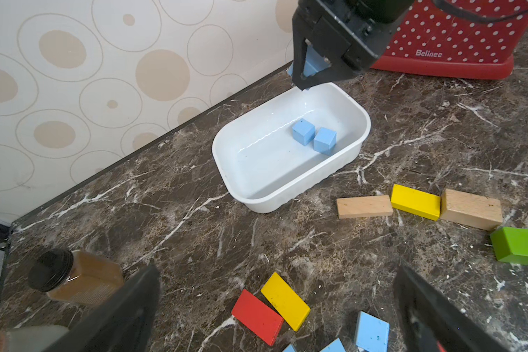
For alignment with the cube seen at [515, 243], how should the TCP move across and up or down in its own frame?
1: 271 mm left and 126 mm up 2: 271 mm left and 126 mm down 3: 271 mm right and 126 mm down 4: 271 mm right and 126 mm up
3
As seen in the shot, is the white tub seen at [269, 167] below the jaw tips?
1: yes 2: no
2
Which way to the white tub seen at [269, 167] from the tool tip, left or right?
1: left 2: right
1
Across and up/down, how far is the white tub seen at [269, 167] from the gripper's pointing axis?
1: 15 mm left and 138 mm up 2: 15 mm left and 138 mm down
2
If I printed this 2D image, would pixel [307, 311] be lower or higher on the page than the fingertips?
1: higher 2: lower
2
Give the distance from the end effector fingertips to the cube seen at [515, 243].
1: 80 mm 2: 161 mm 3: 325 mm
3
